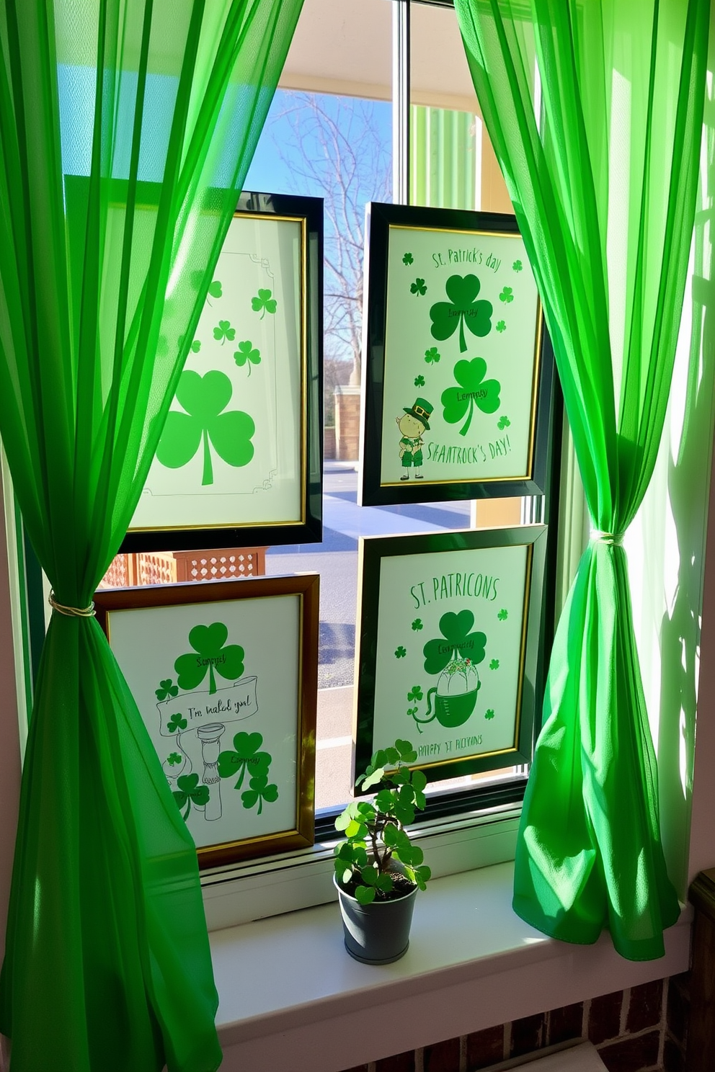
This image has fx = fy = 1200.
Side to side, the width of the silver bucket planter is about eight centimetres.
